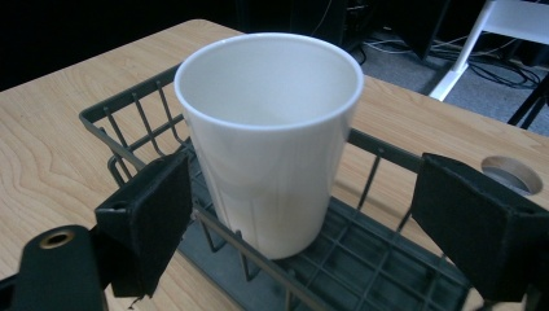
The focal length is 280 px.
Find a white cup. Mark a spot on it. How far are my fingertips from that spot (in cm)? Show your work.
Where the fingertips would meet: at (296, 171), depth: about 11.2 cm
White cup: at (272, 130), depth: about 8.6 cm
Ahead = object depth - fingertip depth = 8.6 - 11.2 = -2.6 cm
Right of the fingertips: about -0.9 cm
Down from the fingertips: about -1.4 cm
Total distance = sqrt(ahead^2 + right^2 + down^2) = sqrt((-2.6)^2 + (-0.9)^2 + (-1.4)^2) = 3.1 cm
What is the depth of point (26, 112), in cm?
34.1
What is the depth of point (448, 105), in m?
0.349
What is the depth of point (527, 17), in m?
1.326
